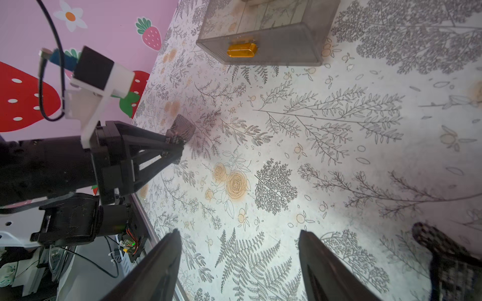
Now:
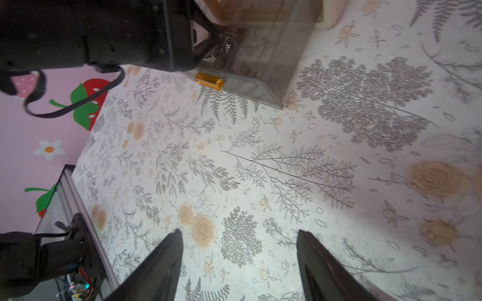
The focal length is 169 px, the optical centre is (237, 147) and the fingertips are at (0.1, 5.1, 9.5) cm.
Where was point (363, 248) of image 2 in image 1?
[415, 178]
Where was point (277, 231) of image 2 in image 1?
[314, 175]
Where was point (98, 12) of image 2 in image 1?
out of view
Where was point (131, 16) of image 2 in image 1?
out of view
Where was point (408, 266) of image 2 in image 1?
[476, 190]
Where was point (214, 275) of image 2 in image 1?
[248, 224]
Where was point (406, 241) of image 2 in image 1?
[472, 164]
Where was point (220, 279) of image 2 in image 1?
[255, 227]
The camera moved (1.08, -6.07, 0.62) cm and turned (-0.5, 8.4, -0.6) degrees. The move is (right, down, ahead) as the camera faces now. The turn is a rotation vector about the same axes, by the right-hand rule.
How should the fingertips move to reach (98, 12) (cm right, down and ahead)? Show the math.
In image 1: out of view, so can't triangulate
Depth by eye ~ 12.8 cm
Right of the camera ~ -10.6 cm
Down from the camera ~ -9.6 cm
Offset = (right, down, depth) - fingertips = (-10.6, -9.6, 12.8) - (0.1, 5.1, 9.5) = (-10.7, -14.7, 3.3) cm
Between the fingers? no
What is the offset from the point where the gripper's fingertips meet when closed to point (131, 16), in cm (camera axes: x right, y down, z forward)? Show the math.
In image 1: out of view, so can't triangulate
Depth by eye ~ 14.4 cm
Right of the camera ~ -9.1 cm
Down from the camera ~ -10.5 cm
Offset = (right, down, depth) - fingertips = (-9.1, -10.5, 14.4) - (0.1, 5.1, 9.5) = (-9.2, -15.6, 4.9) cm
Between the fingers? no
